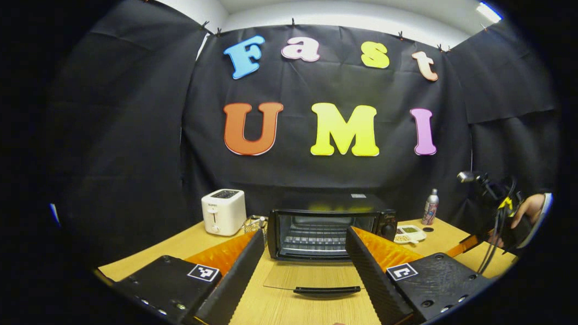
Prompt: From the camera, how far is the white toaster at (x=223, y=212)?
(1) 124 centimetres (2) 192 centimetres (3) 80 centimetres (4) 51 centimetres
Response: 4

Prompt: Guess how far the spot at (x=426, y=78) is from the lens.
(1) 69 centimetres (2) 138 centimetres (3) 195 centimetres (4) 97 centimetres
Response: 1

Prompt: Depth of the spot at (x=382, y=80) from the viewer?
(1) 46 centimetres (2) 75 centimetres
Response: 2

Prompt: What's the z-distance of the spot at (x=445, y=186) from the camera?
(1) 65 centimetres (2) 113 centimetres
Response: 1

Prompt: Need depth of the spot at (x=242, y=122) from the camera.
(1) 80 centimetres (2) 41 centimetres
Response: 1

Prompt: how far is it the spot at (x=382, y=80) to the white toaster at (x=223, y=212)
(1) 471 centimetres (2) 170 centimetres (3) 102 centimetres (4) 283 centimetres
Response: 3

